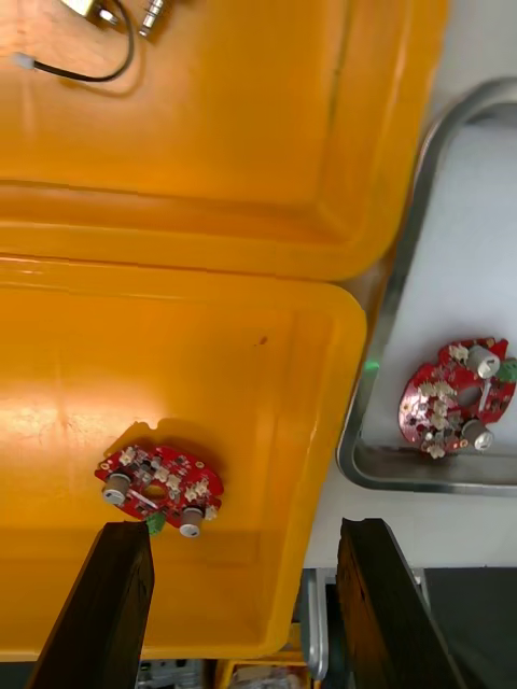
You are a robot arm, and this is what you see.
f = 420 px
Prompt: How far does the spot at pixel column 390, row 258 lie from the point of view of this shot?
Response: 23.6 centimeters

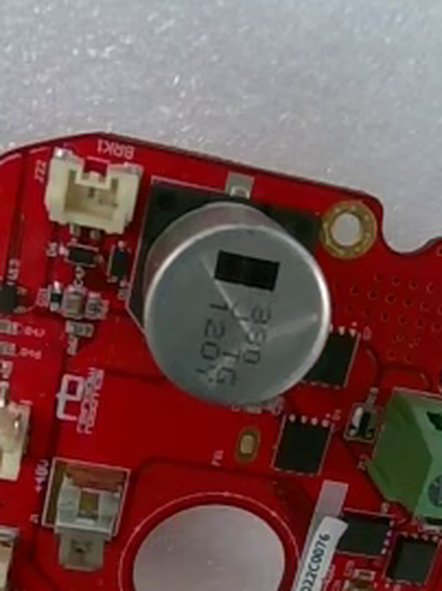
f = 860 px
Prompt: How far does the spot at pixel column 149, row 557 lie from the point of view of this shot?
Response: 10.3 centimeters

